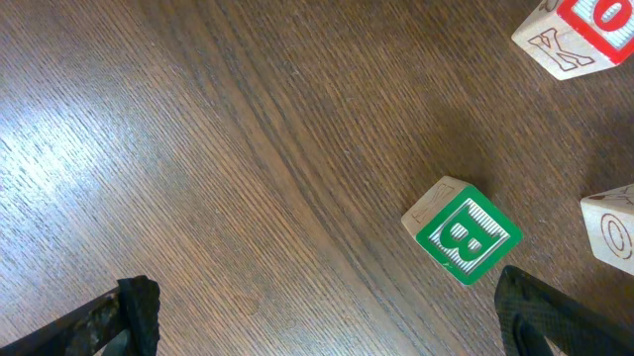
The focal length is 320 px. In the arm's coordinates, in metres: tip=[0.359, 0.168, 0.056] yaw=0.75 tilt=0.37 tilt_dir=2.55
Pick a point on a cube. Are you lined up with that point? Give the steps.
Cube: at (606, 207)
Where the gripper would land: (327, 234)
Offset right in the picture: about 0.117 m
Offset up in the picture: about 0.020 m
Picture right, in the arm's axes = (cos(yaw), sin(yaw)) = (cos(0.75), sin(0.75)) = (0.732, 0.682)
Picture up, in the arm's axes = (-sin(yaw), cos(yaw)) = (-0.682, 0.732)
Move = offset right * picture right + offset up * picture up = 0.117 * (0.732, 0.682) + 0.020 * (-0.682, 0.732) = (0.072, 0.094) m
New position = tip + move = (0.359, 0.168) + (0.072, 0.094) = (0.431, 0.262) m
Length of the move = sqrt(0.072^2 + 0.094^2) = 0.118 m
Lined up (within 0.02 m)? 0.118 >= 0.02, so no
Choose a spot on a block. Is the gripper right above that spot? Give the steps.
Block: at (576, 34)
Where the gripper would land: (327, 234)
Offset right in the picture: about 0.090 m
Offset up in the picture: about 0.085 m
Picture right, in the arm's axes = (cos(yaw), sin(yaw)) = (cos(0.75), sin(0.75)) = (0.732, 0.682)
Picture up, in the arm's axes = (-sin(yaw), cos(yaw)) = (-0.682, 0.732)
Move = offset right * picture right + offset up * picture up = 0.090 * (0.732, 0.682) + 0.085 * (-0.682, 0.732) = (0.008, 0.124) m
New position = tip + move = (0.359, 0.168) + (0.008, 0.124) = (0.367, 0.292) m
Length of the move = sqrt(0.008^2 + 0.124^2) = 0.124 m
Lined up (within 0.02 m)? 0.124 >= 0.02, so no
